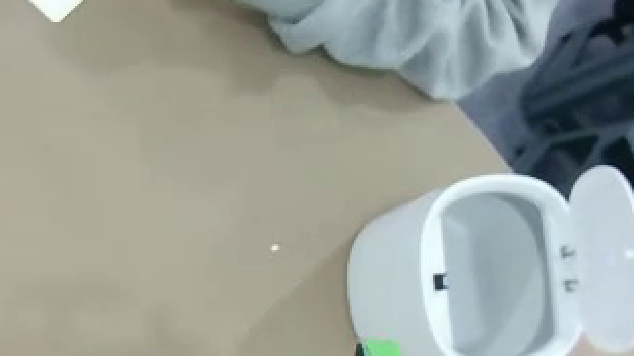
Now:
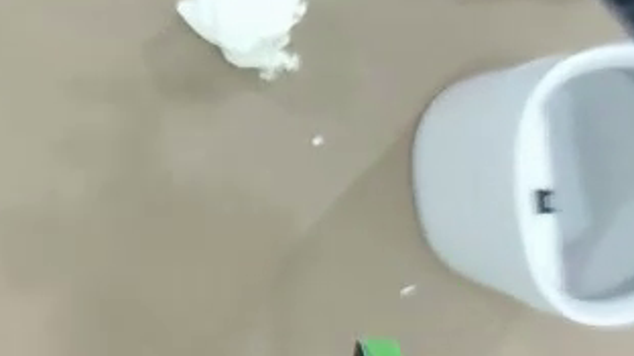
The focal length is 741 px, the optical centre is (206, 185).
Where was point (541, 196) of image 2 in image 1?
[438, 278]
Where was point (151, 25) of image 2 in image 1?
[155, 147]
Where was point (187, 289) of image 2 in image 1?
[164, 354]
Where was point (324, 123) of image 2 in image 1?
[279, 235]
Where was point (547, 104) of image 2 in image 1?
[454, 231]
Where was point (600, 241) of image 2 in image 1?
[492, 334]
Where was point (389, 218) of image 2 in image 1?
[325, 313]
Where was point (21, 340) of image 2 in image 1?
out of view
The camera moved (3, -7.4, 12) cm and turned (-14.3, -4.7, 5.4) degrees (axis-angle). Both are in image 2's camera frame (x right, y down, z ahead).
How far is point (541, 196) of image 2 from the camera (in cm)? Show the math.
Match in image 1: (438, 278)
Lens distortion: too large to triangulate
Depth ≈ 31.5 cm
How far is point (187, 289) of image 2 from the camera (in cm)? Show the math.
Match in image 1: (164, 354)
Lens distortion: small
Corrected for the turn = (164, 354) rotated by (14.3, 4.7, -5.4) degrees = (232, 167)
Parallax in y = 167 − 289 = -122 px
Pixels from centre = 167 − 185 = -18 px
Depth = (focal length × move down − pixels from centre × move ahead) ÷ parallax = (741 × (-7.4) − (-18) × 12) ÷ (-122) = (-5483.4 − (-216)) ÷ (-122) = -5267.4 ÷ (-122) = 43.2 cm
